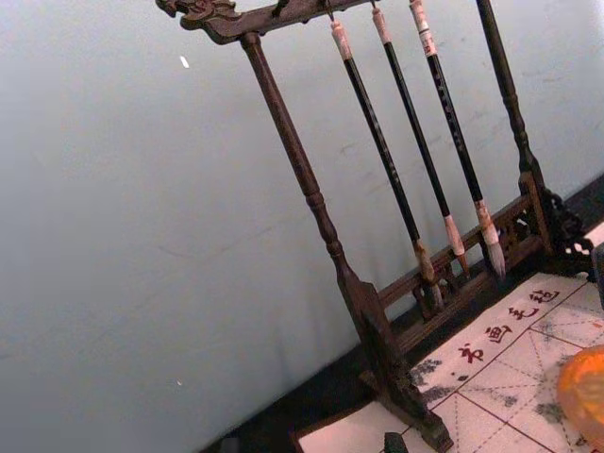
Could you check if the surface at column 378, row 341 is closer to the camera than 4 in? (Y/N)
N.
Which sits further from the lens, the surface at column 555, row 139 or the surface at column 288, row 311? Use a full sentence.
Seen from the camera, of the surface at column 288, row 311 and the surface at column 555, row 139 the further one is the surface at column 555, row 139.
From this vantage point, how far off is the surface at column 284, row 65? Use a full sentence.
The surface at column 284, row 65 is at a depth of 13.9 in.
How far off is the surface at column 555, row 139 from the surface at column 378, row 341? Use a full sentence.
The estimated distance from the surface at column 555, row 139 to the surface at column 378, row 341 is 17.0 in.
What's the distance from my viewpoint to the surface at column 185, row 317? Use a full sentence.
The surface at column 185, row 317 lies at roughly 13.5 in from the camera.
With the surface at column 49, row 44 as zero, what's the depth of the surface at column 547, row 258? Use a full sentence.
The distance from the camera to the surface at column 547, row 258 minus the distance to the surface at column 49, row 44 comes out to 2.4 in.
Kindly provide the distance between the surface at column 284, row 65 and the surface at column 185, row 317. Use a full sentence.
Measured point to point, the surface at column 284, row 65 and the surface at column 185, row 317 are 10.0 in apart.
